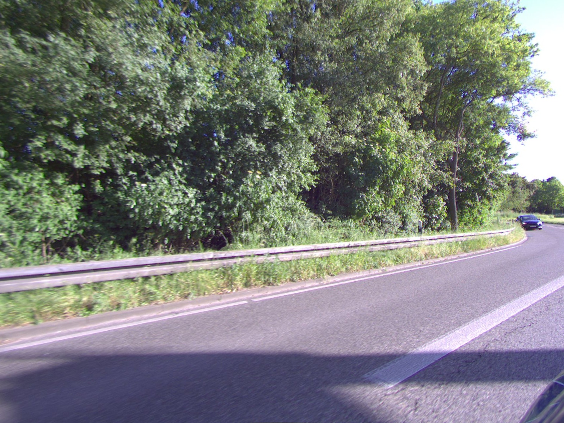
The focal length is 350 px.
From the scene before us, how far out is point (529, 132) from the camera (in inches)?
876

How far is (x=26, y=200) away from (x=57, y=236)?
978 millimetres

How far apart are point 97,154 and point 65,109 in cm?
112

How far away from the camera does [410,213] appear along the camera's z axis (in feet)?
53.5

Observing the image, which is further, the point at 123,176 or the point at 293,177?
the point at 293,177

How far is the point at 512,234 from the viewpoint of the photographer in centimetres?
1911

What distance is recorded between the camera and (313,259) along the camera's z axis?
7934 millimetres

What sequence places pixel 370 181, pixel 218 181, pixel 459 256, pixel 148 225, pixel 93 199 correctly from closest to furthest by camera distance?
pixel 148 225 → pixel 93 199 → pixel 218 181 → pixel 459 256 → pixel 370 181

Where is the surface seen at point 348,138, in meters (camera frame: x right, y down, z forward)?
(2.53, -2.66, 13.29)

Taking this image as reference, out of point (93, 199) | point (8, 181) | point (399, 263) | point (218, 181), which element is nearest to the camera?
point (8, 181)

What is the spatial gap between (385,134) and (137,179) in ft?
30.2

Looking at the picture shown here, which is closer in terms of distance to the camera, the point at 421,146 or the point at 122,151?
the point at 122,151

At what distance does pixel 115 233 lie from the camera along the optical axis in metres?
8.80

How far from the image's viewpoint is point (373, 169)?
13430 mm

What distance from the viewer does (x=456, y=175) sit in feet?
63.5

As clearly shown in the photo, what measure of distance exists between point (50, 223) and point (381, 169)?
10581 mm

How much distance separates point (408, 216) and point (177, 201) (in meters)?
11.5

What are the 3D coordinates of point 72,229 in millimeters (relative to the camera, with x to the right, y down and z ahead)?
(-4742, 387, 7947)

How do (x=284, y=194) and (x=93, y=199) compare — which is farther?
(x=284, y=194)

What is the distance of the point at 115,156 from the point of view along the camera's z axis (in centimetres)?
854

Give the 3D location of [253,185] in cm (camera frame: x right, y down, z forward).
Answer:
(-77, -69, 945)

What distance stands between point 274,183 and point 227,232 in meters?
2.31

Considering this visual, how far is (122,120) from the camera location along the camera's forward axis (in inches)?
315
